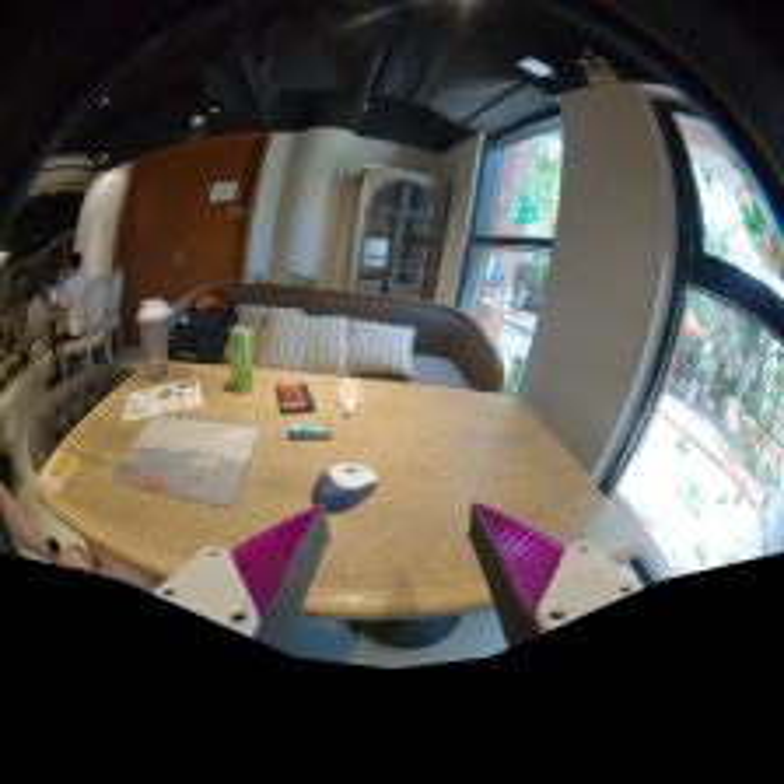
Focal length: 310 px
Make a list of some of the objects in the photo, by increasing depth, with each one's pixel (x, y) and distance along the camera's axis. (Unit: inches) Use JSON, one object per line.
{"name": "blue and white computer mouse", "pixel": [344, 484], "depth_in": 16.8}
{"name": "grey mouse pad", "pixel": [187, 460], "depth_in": 17.0}
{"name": "teal battery", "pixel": [295, 432], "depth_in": 21.8}
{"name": "clear plastic bottle", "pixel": [152, 316], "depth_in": 22.6}
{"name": "green can", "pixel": [239, 337], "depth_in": 24.4}
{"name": "black and red box", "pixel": [292, 397], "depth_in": 26.5}
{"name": "black backpack", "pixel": [201, 334], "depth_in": 52.4}
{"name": "striped cushion", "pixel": [295, 341], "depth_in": 56.2}
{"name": "striped cushion", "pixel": [376, 351], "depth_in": 58.3}
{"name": "striped cushion", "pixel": [253, 316], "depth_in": 61.1}
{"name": "brown sofa", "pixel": [449, 348], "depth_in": 67.8}

